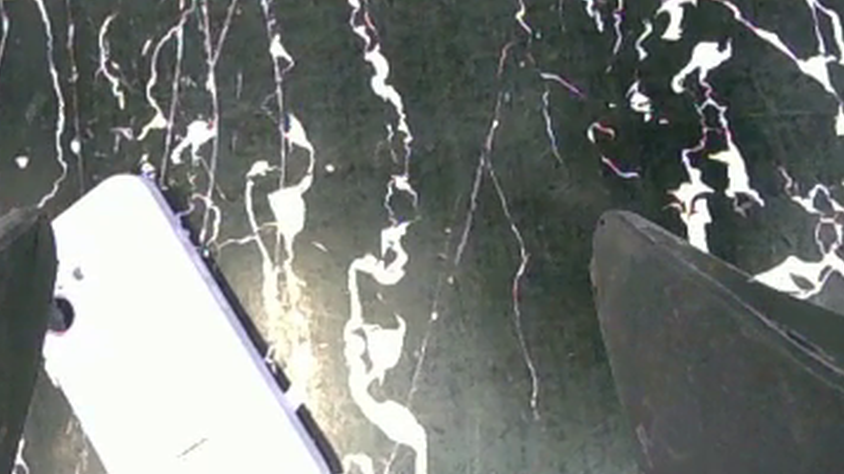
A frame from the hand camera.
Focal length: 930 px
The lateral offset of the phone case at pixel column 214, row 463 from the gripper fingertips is 1.6 in to the left.
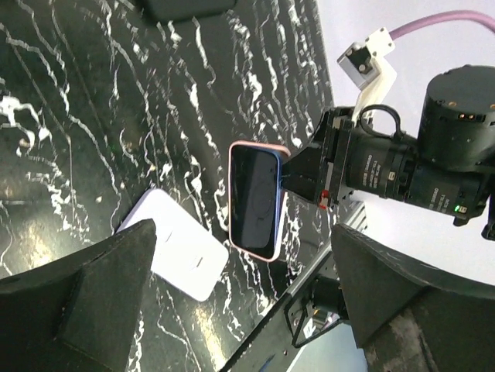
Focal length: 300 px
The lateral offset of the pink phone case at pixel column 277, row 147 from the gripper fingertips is 1.3 in to the right.
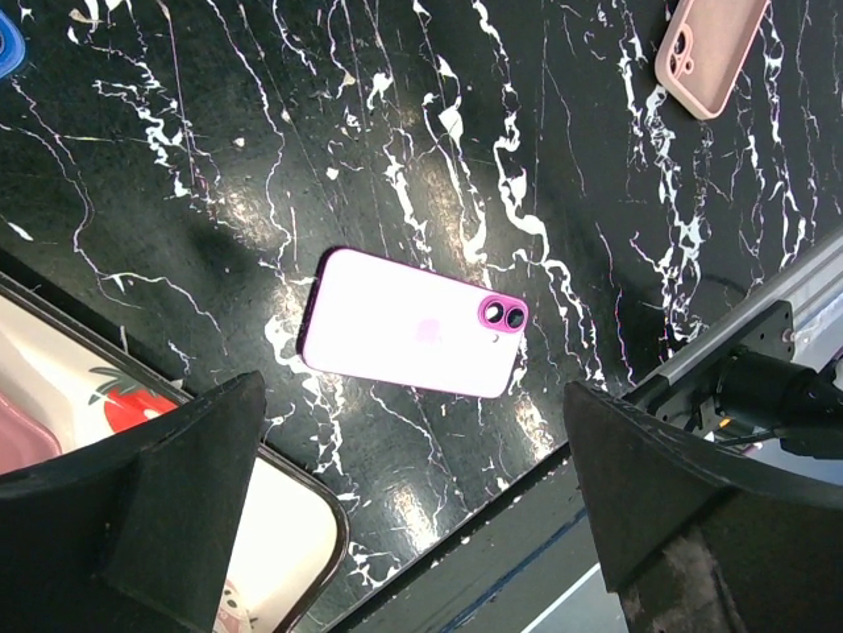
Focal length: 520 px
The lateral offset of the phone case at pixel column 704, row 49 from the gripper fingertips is 8.2 in to the right.
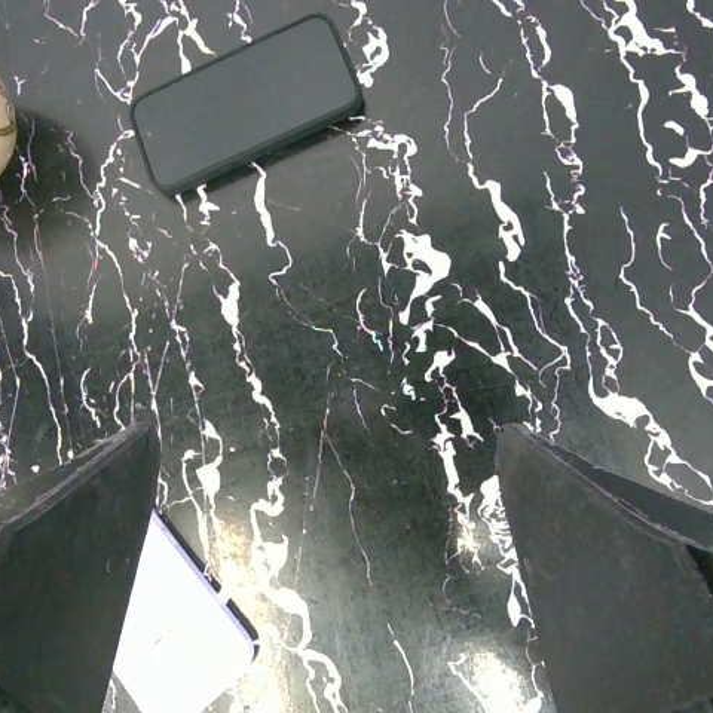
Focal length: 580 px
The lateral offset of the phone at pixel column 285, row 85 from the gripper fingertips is 1.1 in to the left.
